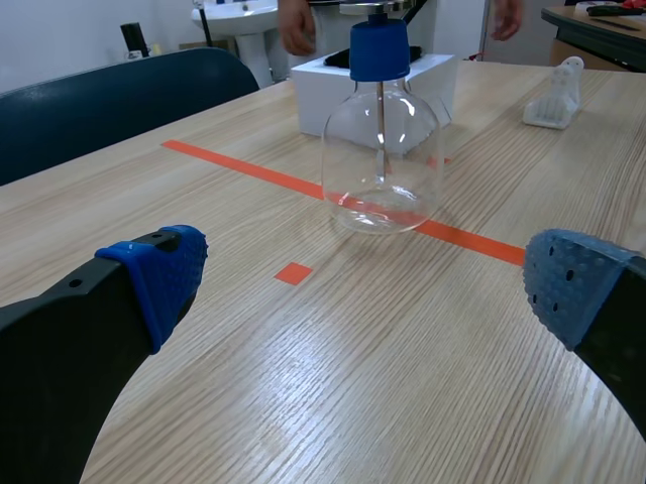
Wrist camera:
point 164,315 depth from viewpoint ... 94 mm
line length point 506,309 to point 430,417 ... 90 mm
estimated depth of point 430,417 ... 192 mm
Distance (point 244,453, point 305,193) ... 247 mm
